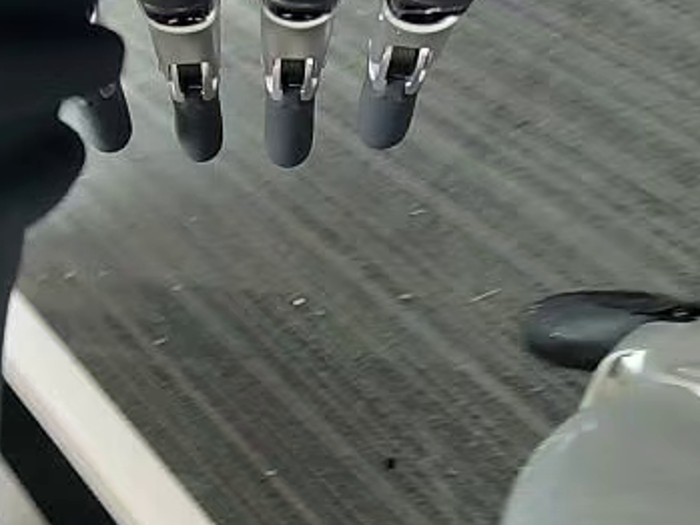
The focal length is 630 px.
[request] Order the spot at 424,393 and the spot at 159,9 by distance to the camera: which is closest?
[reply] spot at 159,9
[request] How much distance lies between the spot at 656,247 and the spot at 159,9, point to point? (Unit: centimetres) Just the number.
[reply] 58.3
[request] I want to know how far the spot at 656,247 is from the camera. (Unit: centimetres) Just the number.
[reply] 61.7
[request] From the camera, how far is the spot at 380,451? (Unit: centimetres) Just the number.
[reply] 63.1
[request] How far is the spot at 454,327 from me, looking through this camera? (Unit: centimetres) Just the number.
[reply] 63.2
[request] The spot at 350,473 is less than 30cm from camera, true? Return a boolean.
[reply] false
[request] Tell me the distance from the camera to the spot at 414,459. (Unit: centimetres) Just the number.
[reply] 62.5
